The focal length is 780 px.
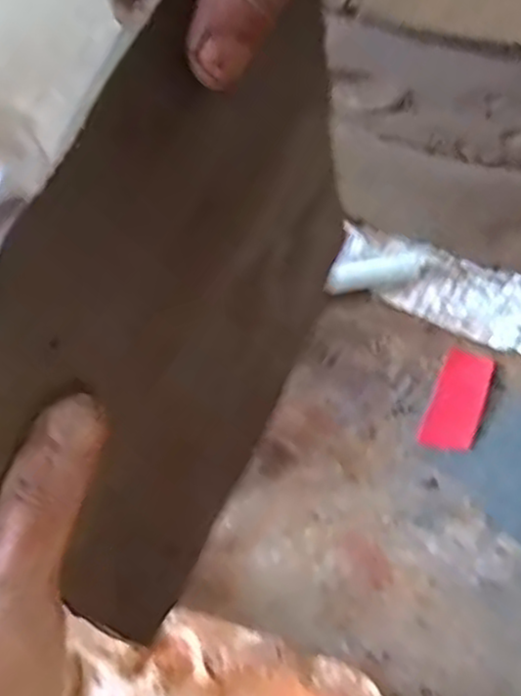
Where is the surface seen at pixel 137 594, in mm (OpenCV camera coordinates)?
(-48, 96, 302)

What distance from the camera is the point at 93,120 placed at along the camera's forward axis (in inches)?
8.34

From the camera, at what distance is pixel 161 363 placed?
10.90 inches

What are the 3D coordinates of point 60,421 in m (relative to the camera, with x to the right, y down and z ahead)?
(-0.058, 0.021, 0.226)

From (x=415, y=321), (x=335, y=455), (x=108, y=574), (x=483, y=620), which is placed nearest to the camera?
(x=108, y=574)

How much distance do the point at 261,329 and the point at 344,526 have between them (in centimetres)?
34.6

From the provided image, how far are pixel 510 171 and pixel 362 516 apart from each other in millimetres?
318

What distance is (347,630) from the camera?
1.903 ft

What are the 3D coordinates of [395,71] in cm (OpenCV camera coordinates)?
(11.1, -22.8, 64.2)

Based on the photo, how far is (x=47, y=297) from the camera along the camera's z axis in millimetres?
221

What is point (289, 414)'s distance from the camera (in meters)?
0.688

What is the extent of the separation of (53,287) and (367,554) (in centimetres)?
45.1

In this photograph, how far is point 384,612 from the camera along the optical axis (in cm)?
58.7

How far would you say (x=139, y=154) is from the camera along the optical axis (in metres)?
0.228

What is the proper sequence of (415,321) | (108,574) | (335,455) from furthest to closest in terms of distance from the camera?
(415,321) → (335,455) → (108,574)

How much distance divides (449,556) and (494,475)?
0.298 feet

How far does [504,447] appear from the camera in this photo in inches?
26.58

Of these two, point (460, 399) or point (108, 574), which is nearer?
point (108, 574)

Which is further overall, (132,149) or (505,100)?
(505,100)

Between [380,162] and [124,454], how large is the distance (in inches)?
20.38

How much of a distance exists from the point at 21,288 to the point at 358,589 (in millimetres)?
455

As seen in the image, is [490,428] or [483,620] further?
[490,428]

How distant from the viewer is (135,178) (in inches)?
9.07
